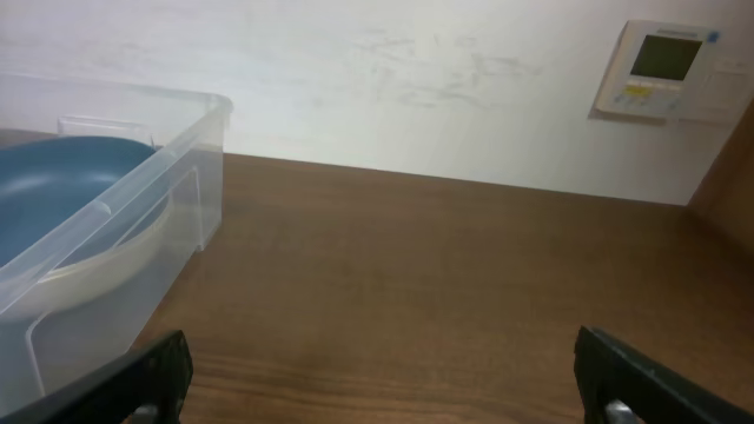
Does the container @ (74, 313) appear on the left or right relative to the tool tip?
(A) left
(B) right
(A)
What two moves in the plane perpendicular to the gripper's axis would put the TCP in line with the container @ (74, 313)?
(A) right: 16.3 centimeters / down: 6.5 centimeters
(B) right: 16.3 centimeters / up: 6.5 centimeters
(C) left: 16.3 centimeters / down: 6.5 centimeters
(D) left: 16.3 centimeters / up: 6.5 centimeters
(C)
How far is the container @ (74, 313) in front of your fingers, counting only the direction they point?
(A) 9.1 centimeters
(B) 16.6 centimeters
(A)
